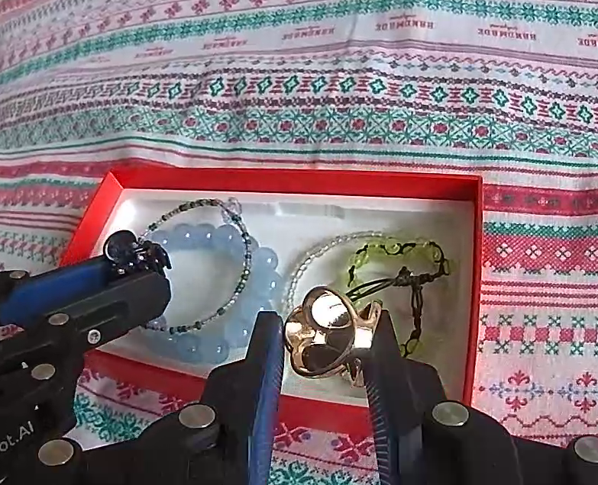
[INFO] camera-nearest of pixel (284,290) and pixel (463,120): Pixel (284,290).
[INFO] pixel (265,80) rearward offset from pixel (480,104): 4.8 cm.
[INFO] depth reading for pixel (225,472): 7.3 cm.
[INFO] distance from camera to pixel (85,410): 21.7 cm.
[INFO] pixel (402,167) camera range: 23.9 cm.
